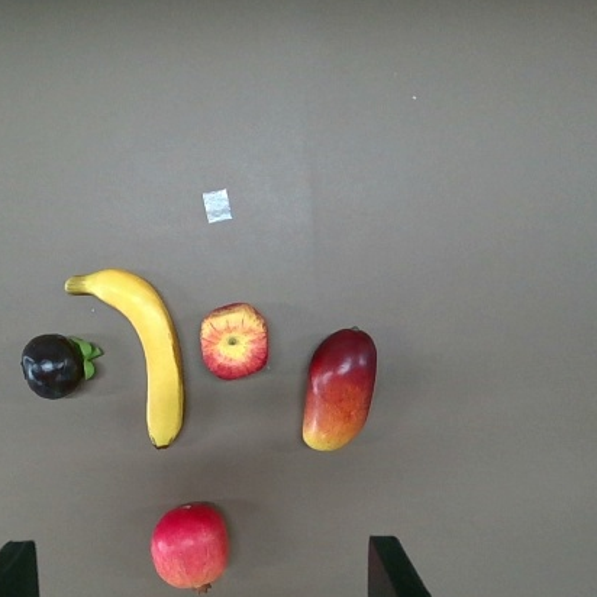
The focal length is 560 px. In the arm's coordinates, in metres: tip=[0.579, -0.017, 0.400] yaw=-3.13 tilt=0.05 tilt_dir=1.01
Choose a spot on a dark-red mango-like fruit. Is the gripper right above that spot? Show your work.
Dark-red mango-like fruit: at (342, 387)
Spot straight below the gripper: (240, 360)
Offset right in the image ≈ 0.093 m
Offset up in the image ≈ -0.028 m
Image right, in the arm's axes = (cos(yaw), sin(yaw)) = (cos(-3.13), sin(-3.13)) = (-1.000, -0.012)
Image up, in the arm's axes = (-sin(yaw), cos(yaw)) = (0.012, -1.000)
Move = offset right · image right + offset up · image up = 0.093 · (-1.000, -0.012) + (-0.028) · (0.012, -1.000) = (-0.093, 0.027) m
Target = tip + move = (0.579, -0.017) + (-0.093, 0.027) = (0.486, 0.010) m
Length of the move = √((-0.093)² + 0.027²) = 0.097 m
Lined up (within 0.02 m)? 0.097 ≥ 0.02, so no
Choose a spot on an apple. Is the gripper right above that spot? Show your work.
Apple: at (234, 342)
Spot straight below the gripper: (240, 360)
Offset right in the image ≈ -0.006 m
Offset up in the image ≈ 0.016 m
Image right, in the arm's axes = (cos(yaw), sin(yaw)) = (cos(-3.13), sin(-3.13)) = (-1.000, -0.012)
Image up, in the arm's axes = (-sin(yaw), cos(yaw)) = (0.012, -1.000)
Move = offset right · image right + offset up · image up = -0.006 · (-1.000, -0.012) + 0.016 · (0.012, -1.000) = (0.006, -0.016) m
Target = tip + move = (0.579, -0.017) + (0.006, -0.016) = (0.585, -0.033) m
Length of the move = √(0.006² + (-0.016)²) = 0.017 m
Lined up (within 0.02 m)? 0.017 < 0.02, so yes
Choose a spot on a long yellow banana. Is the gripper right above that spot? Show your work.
Long yellow banana: at (155, 348)
Spot straight below the gripper: (240, 360)
Offset right in the image ≈ -0.081 m
Offset up in the image ≈ 0.008 m
Image right, in the arm's axes = (cos(yaw), sin(yaw)) = (cos(-3.13), sin(-3.13)) = (-1.000, -0.012)
Image up, in the arm's axes = (-sin(yaw), cos(yaw)) = (0.012, -1.000)
Move = offset right · image right + offset up · image up = -0.081 · (-1.000, -0.012) + 0.008 · (0.012, -1.000) = (0.081, -0.007) m
Target = tip + move = (0.579, -0.017) + (0.081, -0.007) = (0.660, -0.024) m
Length of the move = √(0.081² + (-0.007)²) = 0.081 m
Lined up (within 0.02 m)? 0.081 ≥ 0.02, so no
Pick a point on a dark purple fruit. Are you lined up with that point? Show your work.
Dark purple fruit: at (52, 365)
Spot straight below the gripper: (240, 360)
Offset right in the image ≈ -0.174 m
Offset up in the image ≈ -0.004 m
Image right, in the arm's axes = (cos(yaw), sin(yaw)) = (cos(-3.13), sin(-3.13)) = (-1.000, -0.012)
Image up, in the arm's axes = (-sin(yaw), cos(yaw)) = (0.012, -1.000)
Move = offset right · image right + offset up · image up = -0.174 · (-1.000, -0.012) + (-0.004) · (0.012, -1.000) = (0.174, 0.006) m
Target = tip + move = (0.579, -0.017) + (0.174, 0.006) = (0.753, -0.011) m
Length of the move = √(0.174² + 0.006²) = 0.174 m
Lined up (within 0.02 m)? 0.174 ≥ 0.02, so no
